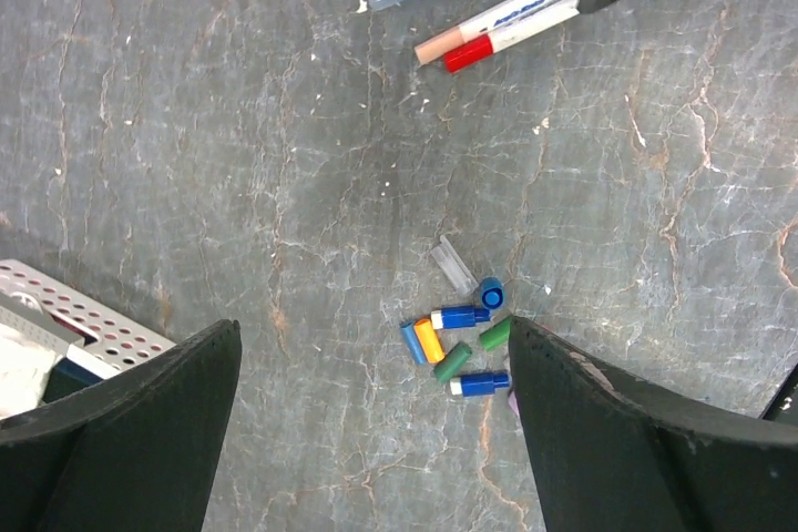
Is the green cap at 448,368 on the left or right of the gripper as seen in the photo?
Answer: That's right.
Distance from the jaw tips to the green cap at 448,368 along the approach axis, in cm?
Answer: Still 8.1 cm.
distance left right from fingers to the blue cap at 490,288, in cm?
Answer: Should be 7.7 cm to the right.
